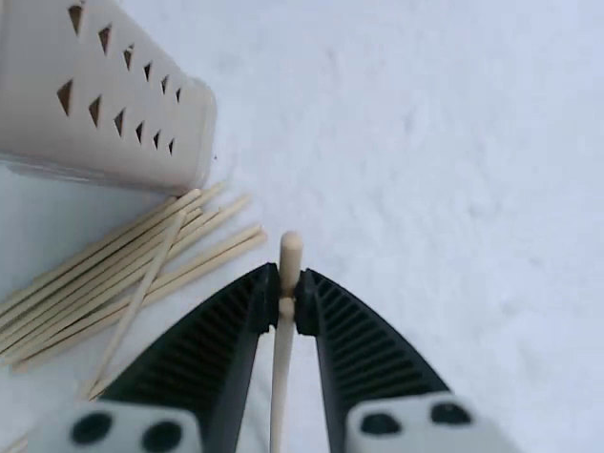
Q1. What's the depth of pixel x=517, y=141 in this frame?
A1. roughly 24.5 cm

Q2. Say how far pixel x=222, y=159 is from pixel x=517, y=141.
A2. roughly 17.5 cm

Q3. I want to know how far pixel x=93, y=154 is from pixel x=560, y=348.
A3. roughly 25.2 cm

